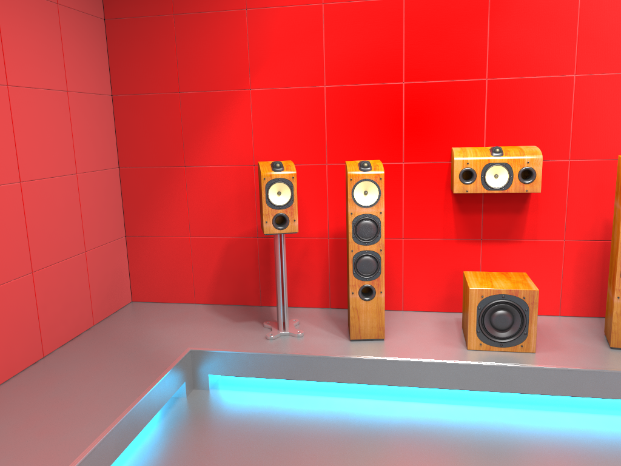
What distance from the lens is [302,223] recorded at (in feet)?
12.0

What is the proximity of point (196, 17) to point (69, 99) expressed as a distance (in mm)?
968

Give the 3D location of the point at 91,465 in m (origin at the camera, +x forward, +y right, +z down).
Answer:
(2.16, -0.88, 0.93)

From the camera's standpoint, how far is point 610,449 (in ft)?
8.12

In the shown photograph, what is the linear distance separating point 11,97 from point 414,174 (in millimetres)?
2347

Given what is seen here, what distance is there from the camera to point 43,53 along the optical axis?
3045mm

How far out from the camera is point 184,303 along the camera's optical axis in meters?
3.95

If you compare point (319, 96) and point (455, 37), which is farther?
point (319, 96)

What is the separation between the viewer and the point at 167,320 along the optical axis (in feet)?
11.9

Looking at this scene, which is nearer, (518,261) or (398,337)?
(398,337)

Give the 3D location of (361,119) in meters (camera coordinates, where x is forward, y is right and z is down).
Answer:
(3.46, 0.33, -0.73)

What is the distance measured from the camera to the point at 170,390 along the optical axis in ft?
9.38

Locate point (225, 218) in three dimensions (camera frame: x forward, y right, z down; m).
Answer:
(3.76, -0.59, -0.10)

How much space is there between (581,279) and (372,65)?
189cm

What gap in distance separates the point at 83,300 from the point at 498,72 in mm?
2945

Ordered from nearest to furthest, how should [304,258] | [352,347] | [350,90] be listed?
[352,347] < [350,90] < [304,258]

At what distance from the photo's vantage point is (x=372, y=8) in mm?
3316

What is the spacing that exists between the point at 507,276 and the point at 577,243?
60cm

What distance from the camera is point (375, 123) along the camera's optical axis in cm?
345

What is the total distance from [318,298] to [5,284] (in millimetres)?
1909

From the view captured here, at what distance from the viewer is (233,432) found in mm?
2707

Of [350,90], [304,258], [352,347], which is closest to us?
[352,347]
